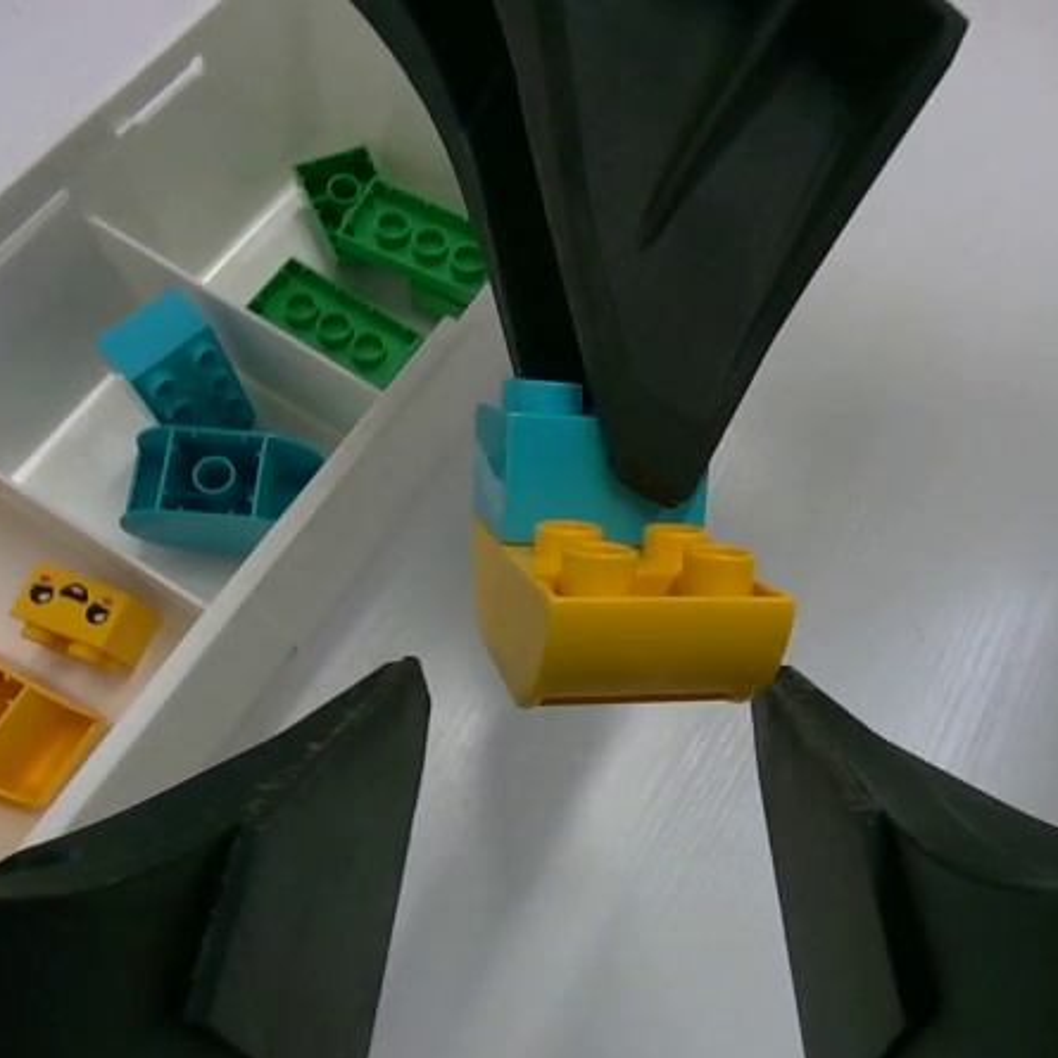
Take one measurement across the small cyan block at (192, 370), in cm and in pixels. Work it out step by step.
Actual span: about 3.0 cm
Edge pixels: (143, 403), (222, 350)
Apparent span = sqrt((222 - 143)^2 + (403 - 350)^2) = 95 px
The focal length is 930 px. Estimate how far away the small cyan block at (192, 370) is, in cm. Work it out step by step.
Distance from the camera = focal length * actual span / apparent span = 930 * 3.0 / 95 = 29.4 cm
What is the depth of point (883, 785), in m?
0.093
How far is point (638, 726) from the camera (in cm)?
34.4
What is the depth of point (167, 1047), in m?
0.067
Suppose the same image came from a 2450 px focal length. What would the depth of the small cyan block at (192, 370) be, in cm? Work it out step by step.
Distance from the camera = focal length * actual span / apparent span = 2450 * 3.0 / 95 = 77.4 cm
